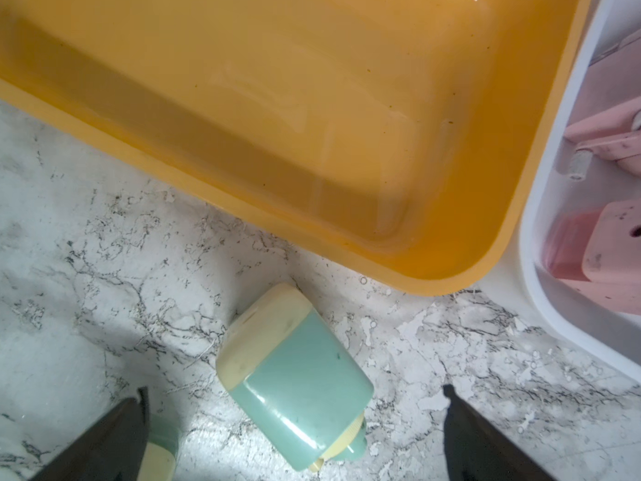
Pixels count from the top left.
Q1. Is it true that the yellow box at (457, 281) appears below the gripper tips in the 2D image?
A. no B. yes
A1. A.

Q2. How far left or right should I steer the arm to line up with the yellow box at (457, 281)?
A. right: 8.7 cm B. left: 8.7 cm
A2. A.

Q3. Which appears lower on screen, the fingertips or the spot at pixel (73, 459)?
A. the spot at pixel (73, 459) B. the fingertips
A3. A.

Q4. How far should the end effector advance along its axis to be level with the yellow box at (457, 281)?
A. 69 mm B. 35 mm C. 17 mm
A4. A.

